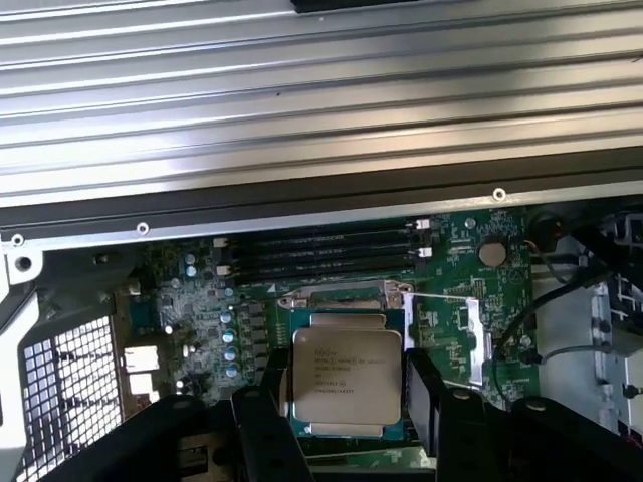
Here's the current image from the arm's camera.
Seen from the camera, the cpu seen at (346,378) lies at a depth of 14.0 cm.
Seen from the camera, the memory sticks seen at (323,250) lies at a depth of 30.1 cm.
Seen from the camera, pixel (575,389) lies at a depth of 31.8 cm.
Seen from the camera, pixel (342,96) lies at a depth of 32.3 cm.
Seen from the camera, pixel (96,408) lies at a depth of 32.3 cm.
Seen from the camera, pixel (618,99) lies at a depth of 31.7 cm.
